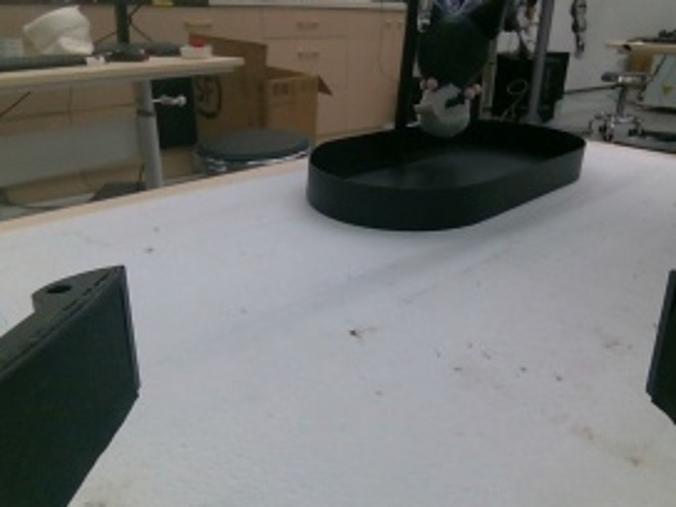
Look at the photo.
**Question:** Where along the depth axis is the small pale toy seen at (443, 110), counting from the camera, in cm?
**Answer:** 48.1

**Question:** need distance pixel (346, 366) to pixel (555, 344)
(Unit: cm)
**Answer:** 9.6

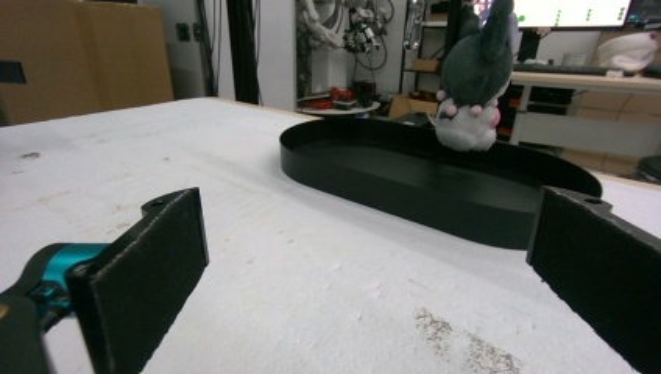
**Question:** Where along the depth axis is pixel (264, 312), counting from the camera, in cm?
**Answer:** 17.8

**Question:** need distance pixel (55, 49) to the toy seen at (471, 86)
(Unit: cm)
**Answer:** 205.1

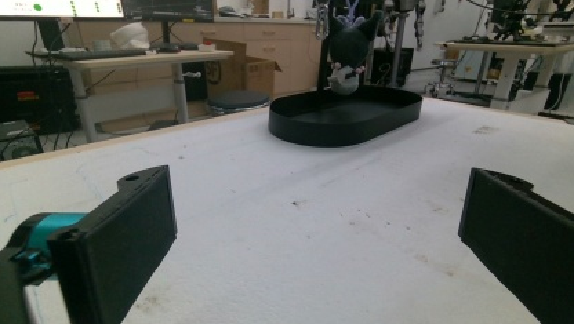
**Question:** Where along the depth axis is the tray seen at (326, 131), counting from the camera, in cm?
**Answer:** 35.9

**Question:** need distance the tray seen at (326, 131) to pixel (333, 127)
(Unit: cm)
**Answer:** 0.9

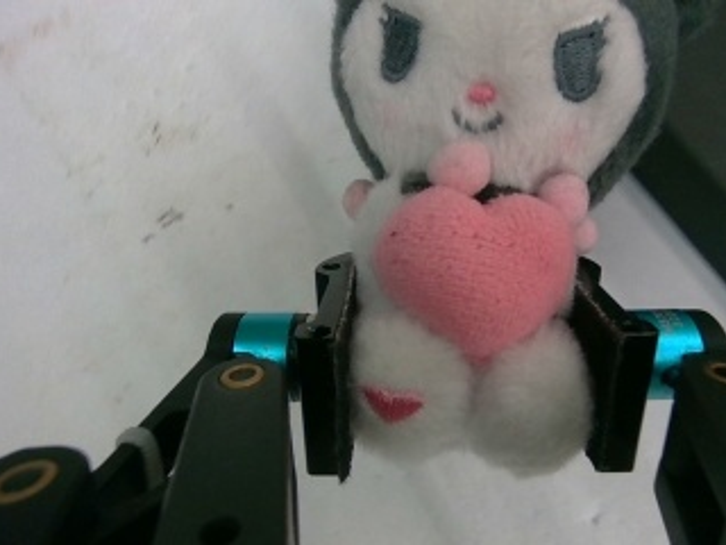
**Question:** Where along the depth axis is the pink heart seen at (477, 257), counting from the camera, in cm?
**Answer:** 5.6

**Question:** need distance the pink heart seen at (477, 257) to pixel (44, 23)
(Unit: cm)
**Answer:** 21.9

